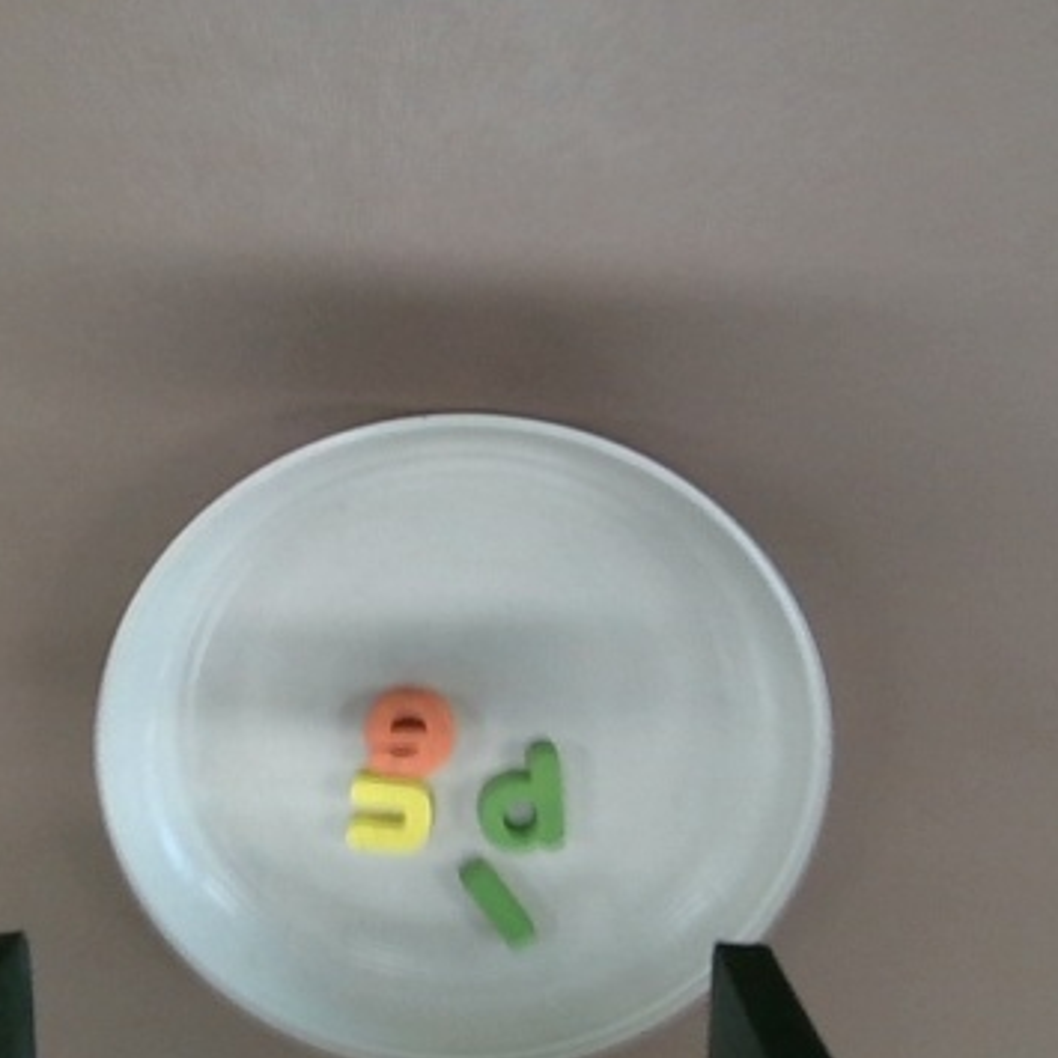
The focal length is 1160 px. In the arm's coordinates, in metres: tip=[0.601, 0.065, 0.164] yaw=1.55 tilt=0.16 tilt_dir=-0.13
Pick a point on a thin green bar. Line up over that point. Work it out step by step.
Thin green bar: pixel (493, 904)
Going straight down, the gripper lands at: (422, 601)
Error right in the image ≈ 0.020 m
Error up in the image ≈ -0.095 m
Image right, in the arm's axes = (cos(yaw), sin(yaw)) = (cos(1.55), sin(1.55)) = (0.021, 1.000)
Image up, in the arm's axes = (-sin(yaw), cos(yaw)) = (-1.000, 0.021)
Move = error right × image right + error up × image up = 0.020 × (0.021, 1.000) + (-0.095) × (-1.000, 0.021) = (0.095, 0.018) m
Goal = tip + move = (0.601, 0.065) + (0.095, 0.018) = (0.696, 0.083) m
Length of the move = √(0.095² + 0.018²) = 0.097 m
Lined up already (within 0.02 m)? 0.097 ≥ 0.02, so no
